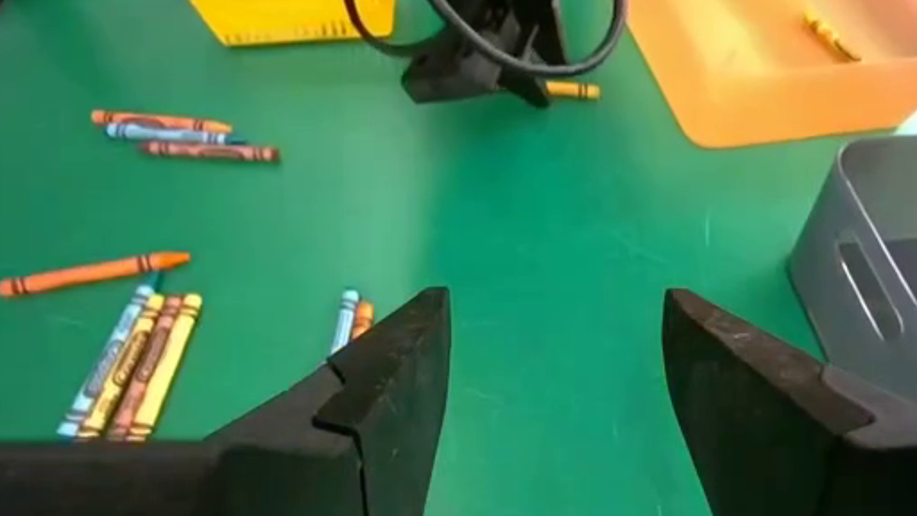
shift to point the jaws at the yellow crayon at pixel [149, 411] (inches; count right and up as positive) = -7, -5
the orange crayon at pixel [106, 117] fingertip range (inches) = 16
the yellow crayon at pixel [149, 411] camera distance (inches) = 10
